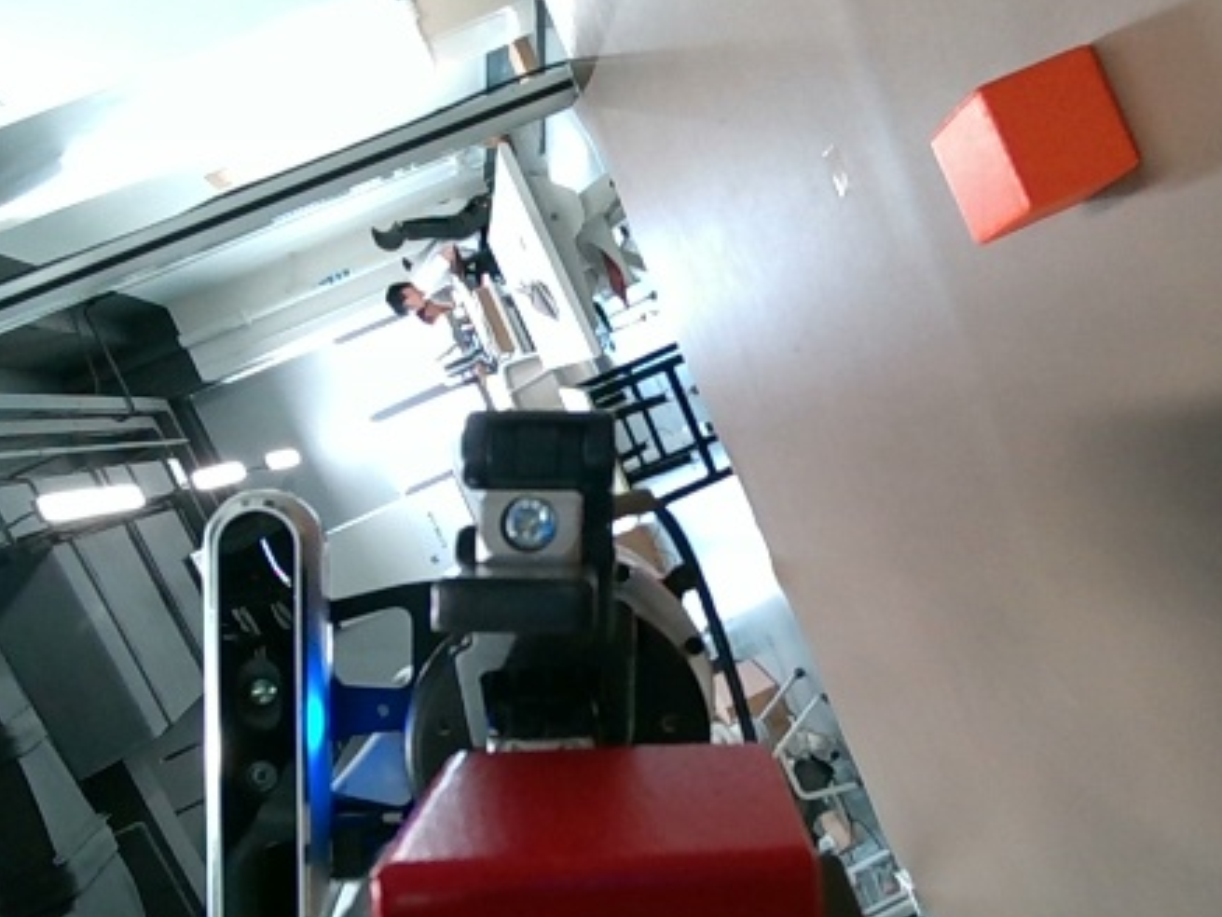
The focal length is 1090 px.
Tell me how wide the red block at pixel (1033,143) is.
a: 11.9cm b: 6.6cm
b: 6.6cm

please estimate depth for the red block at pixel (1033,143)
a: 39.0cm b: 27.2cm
a: 39.0cm

